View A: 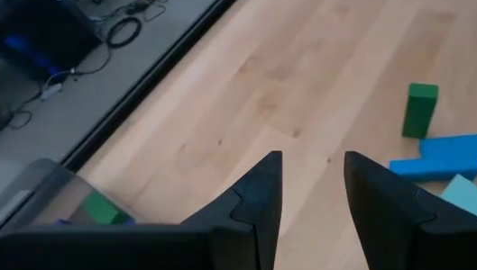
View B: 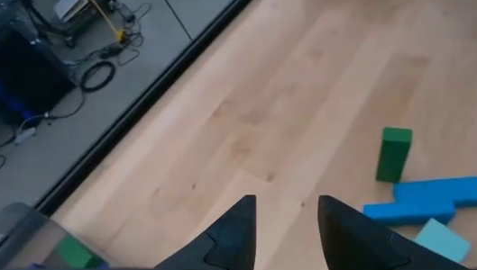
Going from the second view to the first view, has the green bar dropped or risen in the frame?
Risen.
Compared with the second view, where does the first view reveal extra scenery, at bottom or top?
Bottom.
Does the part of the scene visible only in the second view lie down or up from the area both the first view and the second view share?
Up.
